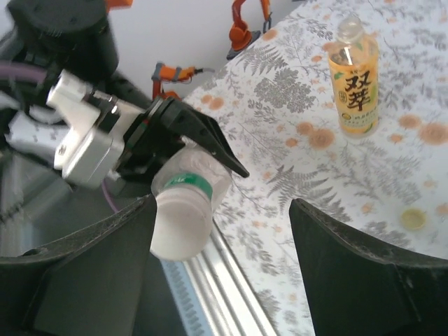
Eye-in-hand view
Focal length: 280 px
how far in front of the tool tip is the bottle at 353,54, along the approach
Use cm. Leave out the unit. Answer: 25.2
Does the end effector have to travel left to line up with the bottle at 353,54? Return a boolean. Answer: False
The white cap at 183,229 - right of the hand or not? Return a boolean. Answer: False
